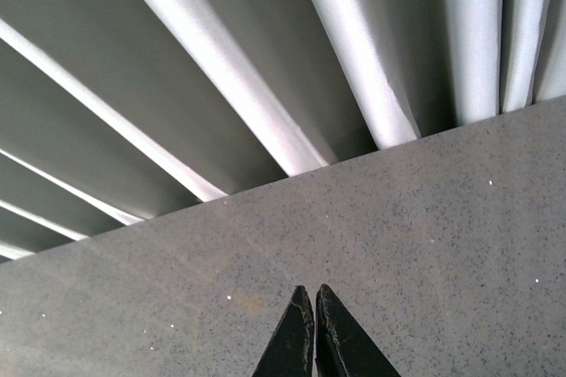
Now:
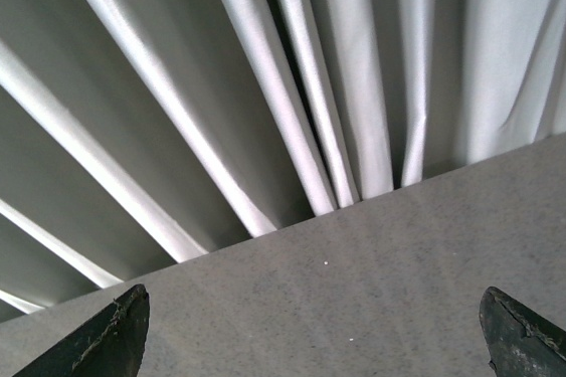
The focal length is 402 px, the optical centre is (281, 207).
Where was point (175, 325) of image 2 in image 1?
[297, 247]
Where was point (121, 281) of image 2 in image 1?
[225, 195]
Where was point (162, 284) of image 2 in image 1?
[275, 199]
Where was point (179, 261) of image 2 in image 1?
[291, 174]
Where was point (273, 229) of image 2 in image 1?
[413, 138]
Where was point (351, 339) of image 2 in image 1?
[537, 280]
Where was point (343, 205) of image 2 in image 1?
[509, 108]
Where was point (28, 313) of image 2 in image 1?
[128, 224]
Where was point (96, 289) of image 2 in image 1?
[197, 202]
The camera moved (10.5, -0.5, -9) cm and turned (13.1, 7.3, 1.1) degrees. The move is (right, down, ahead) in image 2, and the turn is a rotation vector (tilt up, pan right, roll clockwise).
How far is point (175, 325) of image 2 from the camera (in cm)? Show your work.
Same point in image 1: (297, 247)
Lens distortion: small
Without the rotation = (297, 247) rotated by (-13.1, -7.3, -1.1) degrees = (247, 344)
Disparity in x = 247 - 175 = 72 px
Pixels from centre = 247 - 281 = -34 px
Depth = (focal length · move right - pixels from centre · move ahead) / disparity = (402 · 10.5 - (-34) · (-9)) / 72 = (4221 - 306) / 72 = 3915 / 72 = 54.4 cm
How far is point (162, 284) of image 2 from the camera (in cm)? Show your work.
Same point in image 1: (275, 199)
Lens distortion: small
Without the rotation = (275, 199) rotated by (-13.1, -7.3, -1.1) degrees = (223, 293)
Disparity in x = 223 - 162 = 61 px
Pixels from centre = 223 - 281 = -58 px
Depth = (focal length · move right - pixels from centre · move ahead) / disparity = (402 · 10.5 - (-58) · (-9)) / 61 = (4221 - 522) / 61 = 3699 / 61 = 60.6 cm
